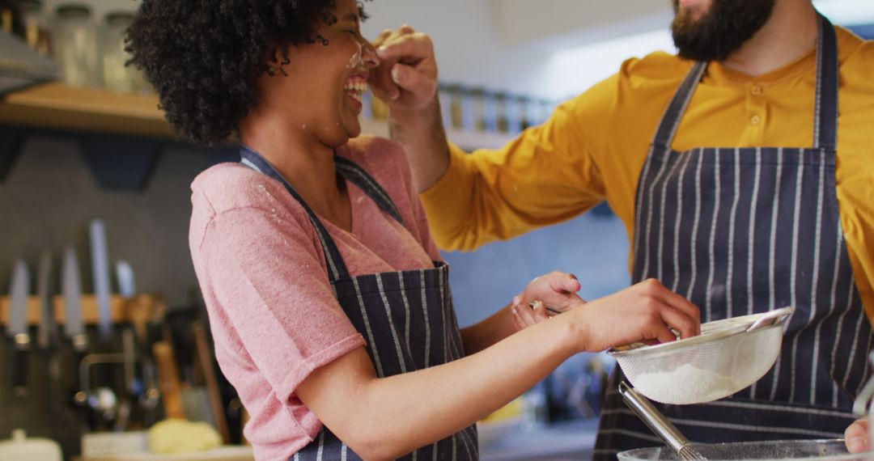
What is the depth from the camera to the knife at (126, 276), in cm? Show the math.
Edge pixels: (122, 259), (128, 297)
Real size across the view ≈ 10.2 cm
Size in pixels = √((128 - 122)² + (297 - 259)²) = 38 px
Focal length ≈ 1020 px
Depth = focal length · real size / size in pixels = 1020 · 10.2 / 38 = 273.8 cm
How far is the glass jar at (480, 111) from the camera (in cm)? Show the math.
Edge pixels: (478, 91), (480, 131)
Real size across the view ≈ 13.4 cm
Size in pixels = √((480 - 478)² + (131 - 91)²) = 40 px
Depth = focal length · real size / size in pixels = 1020 · 13.4 / 40 = 341.7 cm
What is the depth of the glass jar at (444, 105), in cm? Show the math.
Edge pixels: (442, 85), (448, 129)
Real size across the view ≈ 14.7 cm
Size in pixels = √((448 - 442)² + (129 - 85)²) = 44 px
Depth = focal length · real size / size in pixels = 1020 · 14.7 / 44 = 340.8 cm
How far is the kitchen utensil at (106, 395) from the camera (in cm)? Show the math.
Edge pixels: (103, 352), (96, 430)
Real size across the view ≈ 19.5 cm
Size in pixels = √((103 - 96)² + (430 - 352)²) = 78 px
Depth = focal length · real size / size in pixels = 1020 · 19.5 / 78 = 255.0 cm
